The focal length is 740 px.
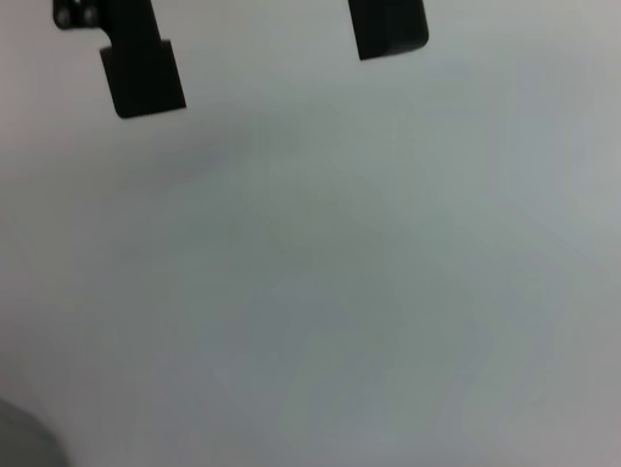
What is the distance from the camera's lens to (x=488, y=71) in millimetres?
299

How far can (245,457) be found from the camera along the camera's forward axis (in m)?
0.247

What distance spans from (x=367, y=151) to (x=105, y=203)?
10.7 centimetres

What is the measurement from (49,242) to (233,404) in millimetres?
102

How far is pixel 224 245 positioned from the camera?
0.282 meters

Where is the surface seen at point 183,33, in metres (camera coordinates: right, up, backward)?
(-0.056, 0.088, -0.331)

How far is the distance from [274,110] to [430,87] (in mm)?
63

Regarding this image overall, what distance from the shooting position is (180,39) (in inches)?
12.97

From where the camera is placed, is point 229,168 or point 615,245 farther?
point 229,168

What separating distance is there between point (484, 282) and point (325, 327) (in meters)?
0.058

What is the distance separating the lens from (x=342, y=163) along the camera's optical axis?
29.0 centimetres

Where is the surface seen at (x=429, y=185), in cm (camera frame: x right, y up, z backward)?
(4.5, 1.8, -28.1)

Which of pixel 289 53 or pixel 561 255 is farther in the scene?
pixel 289 53

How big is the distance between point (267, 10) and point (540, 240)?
0.156 metres

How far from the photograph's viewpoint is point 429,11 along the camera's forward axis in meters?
0.317

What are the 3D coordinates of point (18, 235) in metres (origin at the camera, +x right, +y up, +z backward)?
(-0.117, -0.001, -0.298)

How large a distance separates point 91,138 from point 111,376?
0.105 metres

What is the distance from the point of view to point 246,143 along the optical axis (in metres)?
0.301

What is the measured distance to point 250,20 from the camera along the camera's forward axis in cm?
32.9

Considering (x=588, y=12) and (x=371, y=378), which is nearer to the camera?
(x=371, y=378)

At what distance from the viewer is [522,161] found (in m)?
0.280
